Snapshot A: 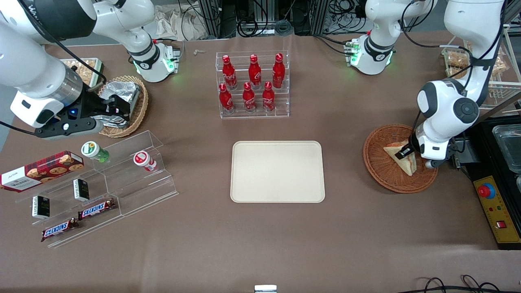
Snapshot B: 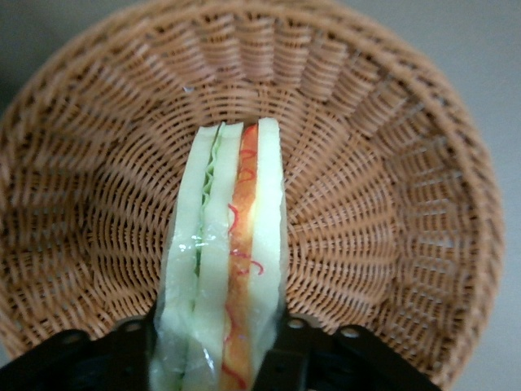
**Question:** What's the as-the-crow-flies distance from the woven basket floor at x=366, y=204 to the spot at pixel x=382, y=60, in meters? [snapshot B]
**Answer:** 0.091 m

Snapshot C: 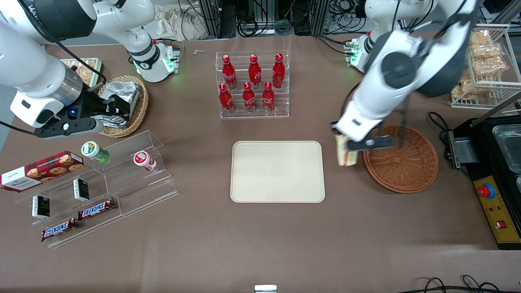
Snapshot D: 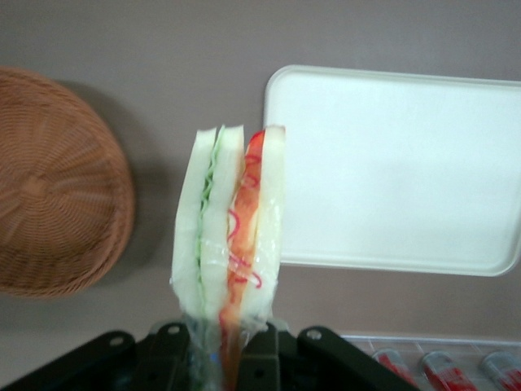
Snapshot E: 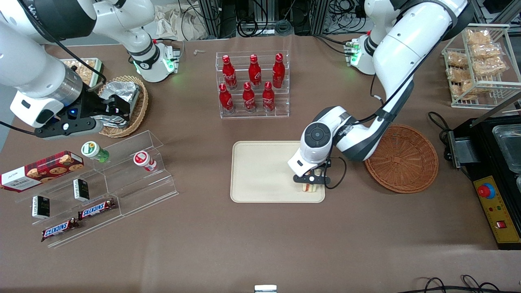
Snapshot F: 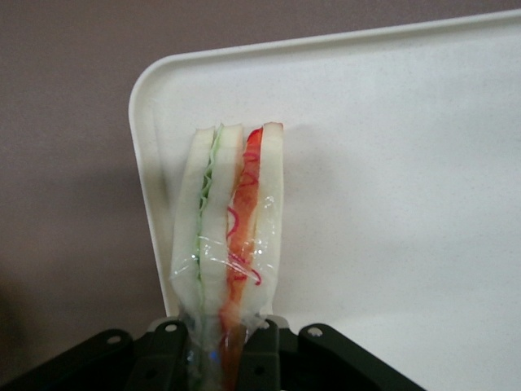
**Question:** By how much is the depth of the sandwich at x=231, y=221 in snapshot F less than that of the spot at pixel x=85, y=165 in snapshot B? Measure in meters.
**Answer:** 0.075 m

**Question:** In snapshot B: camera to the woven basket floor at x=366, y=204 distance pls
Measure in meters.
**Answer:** 0.211 m

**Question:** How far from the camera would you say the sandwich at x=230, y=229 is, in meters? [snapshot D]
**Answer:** 0.120 m

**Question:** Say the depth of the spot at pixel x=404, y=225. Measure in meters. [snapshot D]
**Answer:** 0.443 m

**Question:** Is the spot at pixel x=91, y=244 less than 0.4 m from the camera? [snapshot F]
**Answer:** Yes

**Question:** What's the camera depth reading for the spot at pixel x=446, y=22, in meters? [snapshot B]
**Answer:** 0.203 m

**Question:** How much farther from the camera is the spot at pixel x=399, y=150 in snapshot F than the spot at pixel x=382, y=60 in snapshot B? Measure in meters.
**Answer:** 0.035 m

